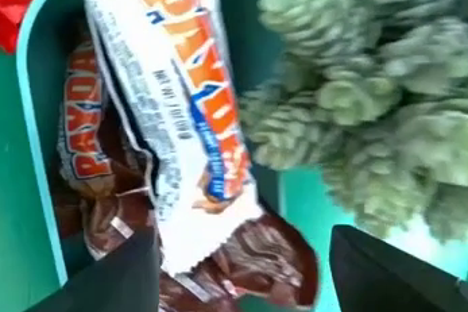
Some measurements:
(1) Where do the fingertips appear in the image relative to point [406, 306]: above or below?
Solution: The fingertips appear above point [406, 306] in the image.
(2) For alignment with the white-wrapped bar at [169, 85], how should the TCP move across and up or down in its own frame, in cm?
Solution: It's 2 centimeters left and 4 centimeters up.
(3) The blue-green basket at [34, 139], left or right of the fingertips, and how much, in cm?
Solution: About 6 centimeters left.
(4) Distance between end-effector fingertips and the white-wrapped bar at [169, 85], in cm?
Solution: Close to 5 centimeters.
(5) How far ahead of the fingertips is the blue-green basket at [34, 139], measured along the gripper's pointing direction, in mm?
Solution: Around 16 millimeters to go.
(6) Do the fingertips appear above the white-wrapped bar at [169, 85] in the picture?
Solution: No.
